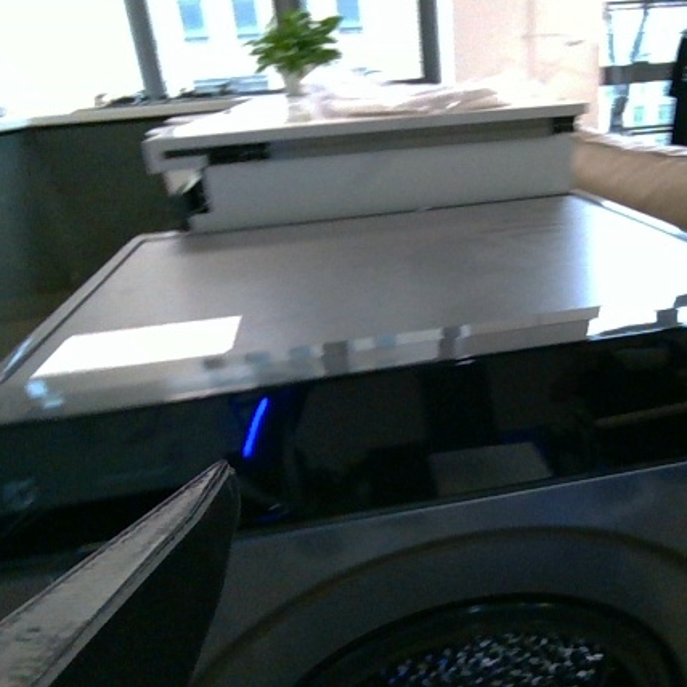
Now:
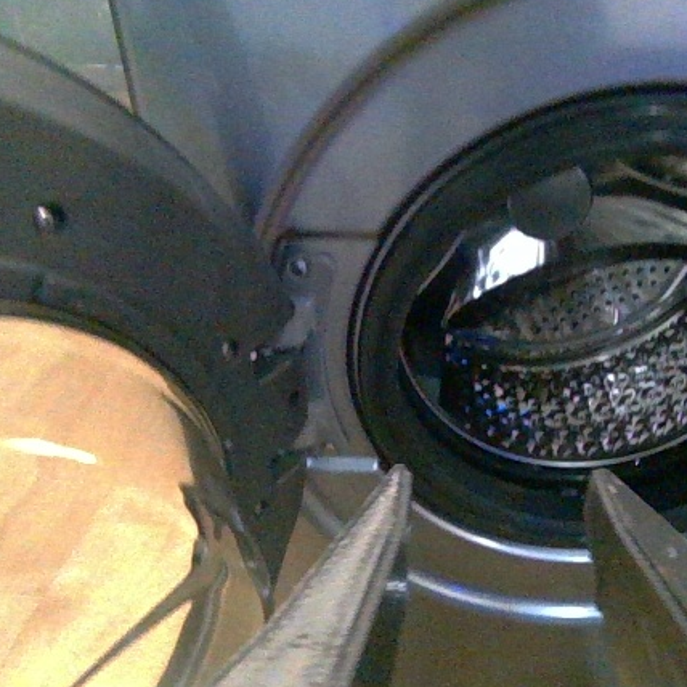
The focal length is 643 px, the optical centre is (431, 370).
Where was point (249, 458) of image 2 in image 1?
out of view
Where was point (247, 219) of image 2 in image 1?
out of view
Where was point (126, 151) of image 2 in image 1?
out of view
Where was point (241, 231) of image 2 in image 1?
out of view
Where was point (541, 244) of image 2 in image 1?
hidden
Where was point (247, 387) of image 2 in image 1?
out of view
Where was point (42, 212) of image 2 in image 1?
out of view
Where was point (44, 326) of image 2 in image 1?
out of view
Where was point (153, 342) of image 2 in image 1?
out of view
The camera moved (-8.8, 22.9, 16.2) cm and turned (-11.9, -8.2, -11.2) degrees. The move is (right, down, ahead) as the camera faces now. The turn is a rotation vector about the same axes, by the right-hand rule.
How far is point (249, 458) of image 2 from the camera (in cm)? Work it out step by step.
Same point in image 1: out of view, so can't triangulate
Depth by eye ≈ 37.6 cm
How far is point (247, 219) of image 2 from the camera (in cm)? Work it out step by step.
Same point in image 1: out of view, so can't triangulate
Depth by eye ≈ 37.3 cm
